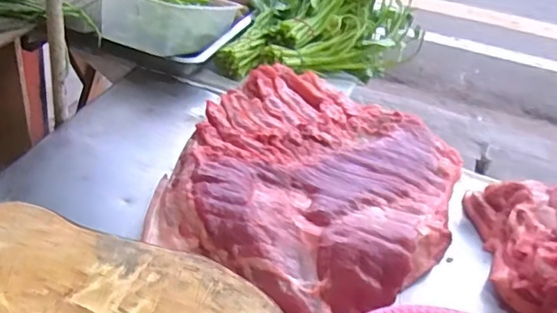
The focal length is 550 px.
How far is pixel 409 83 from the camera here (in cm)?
288.4

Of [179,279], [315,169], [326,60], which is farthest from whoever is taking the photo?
[326,60]

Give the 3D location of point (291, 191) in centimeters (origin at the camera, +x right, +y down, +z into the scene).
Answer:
(1.2, 4.3, 67.5)

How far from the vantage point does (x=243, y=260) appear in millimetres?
598

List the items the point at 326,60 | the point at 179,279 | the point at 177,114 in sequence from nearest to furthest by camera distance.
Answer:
the point at 179,279 < the point at 177,114 < the point at 326,60

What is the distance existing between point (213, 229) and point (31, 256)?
0.209m

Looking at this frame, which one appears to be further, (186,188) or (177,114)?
(177,114)

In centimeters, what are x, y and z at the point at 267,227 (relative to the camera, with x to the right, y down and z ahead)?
(-1.5, 8.0, 62.2)

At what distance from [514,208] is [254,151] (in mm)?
317

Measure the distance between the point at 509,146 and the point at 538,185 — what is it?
171.4 cm

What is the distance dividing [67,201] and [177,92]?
0.308 meters

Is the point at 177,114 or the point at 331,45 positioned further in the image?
the point at 331,45

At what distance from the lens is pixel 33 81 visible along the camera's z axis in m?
1.057

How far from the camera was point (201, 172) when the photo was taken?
655 millimetres

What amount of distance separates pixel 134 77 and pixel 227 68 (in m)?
0.159

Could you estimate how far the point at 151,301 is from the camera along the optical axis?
453 millimetres

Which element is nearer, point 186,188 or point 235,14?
point 186,188

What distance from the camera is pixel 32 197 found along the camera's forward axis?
0.630m

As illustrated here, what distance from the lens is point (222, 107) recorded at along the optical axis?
768 mm

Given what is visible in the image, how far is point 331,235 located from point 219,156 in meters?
0.168

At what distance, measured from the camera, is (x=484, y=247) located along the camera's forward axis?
0.737 m

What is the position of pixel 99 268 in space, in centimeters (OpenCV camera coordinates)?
(-15.9, 9.9, 46.3)

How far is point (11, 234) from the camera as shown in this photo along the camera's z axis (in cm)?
46.5
